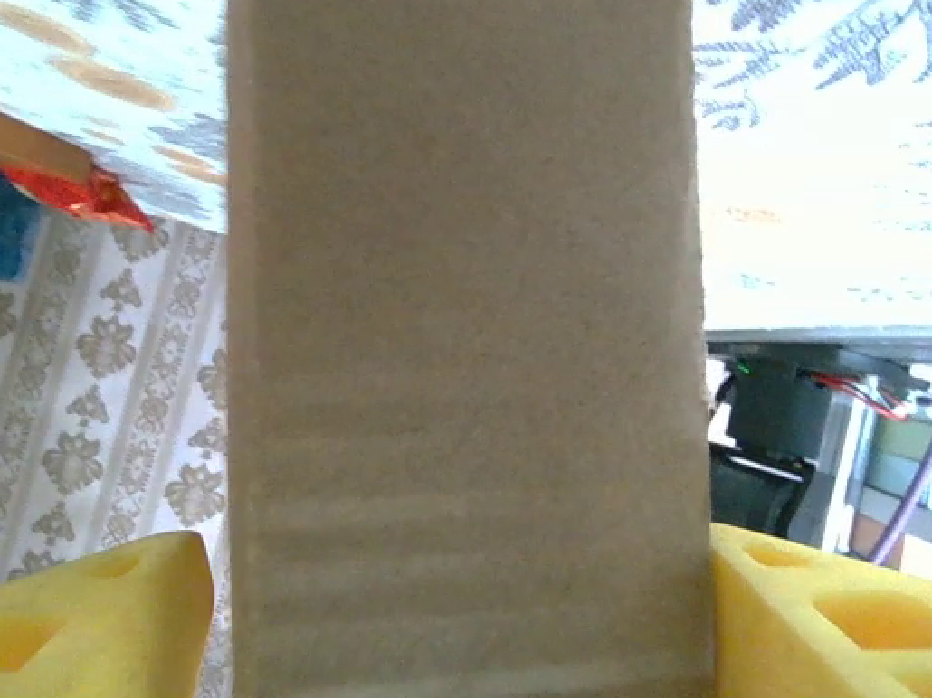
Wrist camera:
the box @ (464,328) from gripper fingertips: 3.7 centimetres
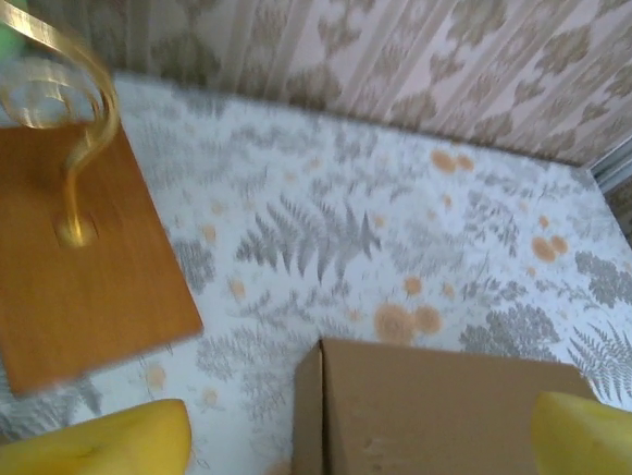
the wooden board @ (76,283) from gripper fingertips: 28.3 centimetres
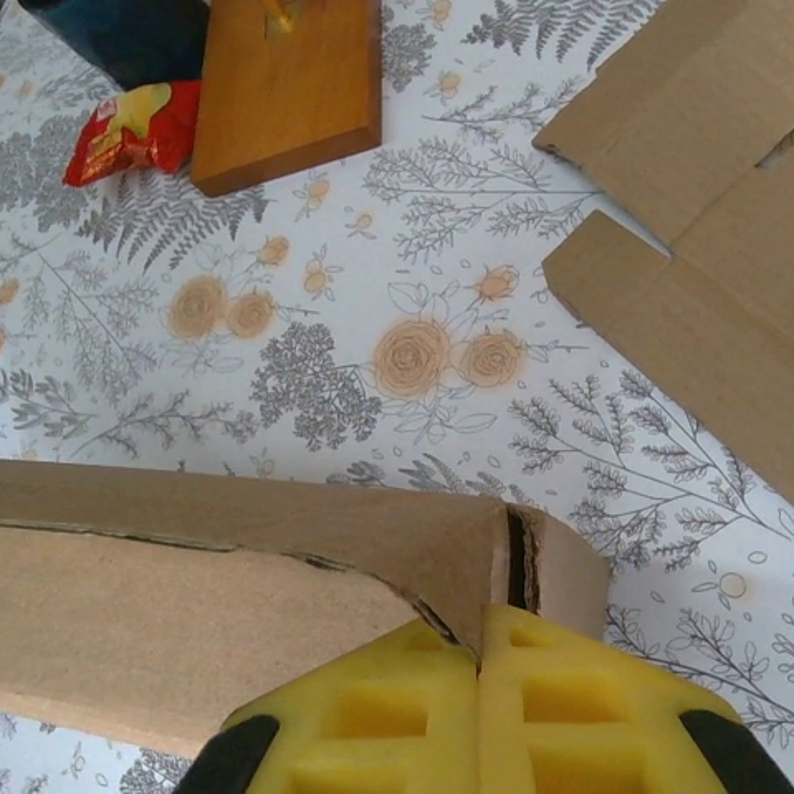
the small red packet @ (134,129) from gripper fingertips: 41.8 centimetres
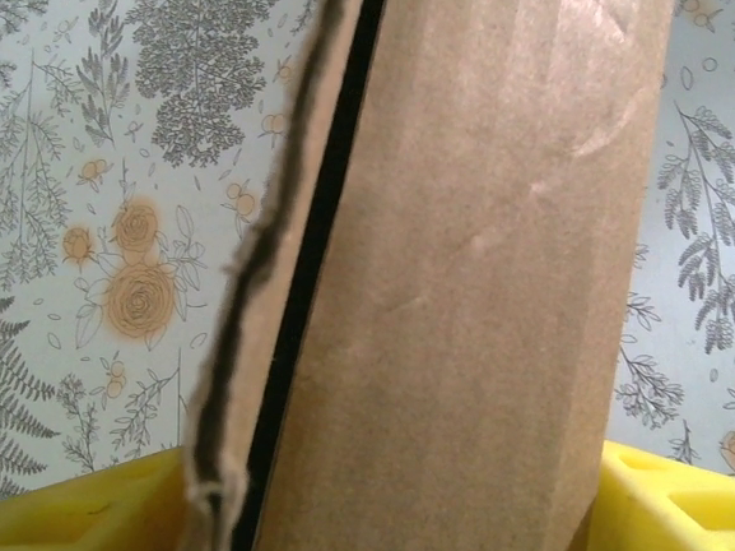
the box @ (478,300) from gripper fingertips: 4.1 centimetres
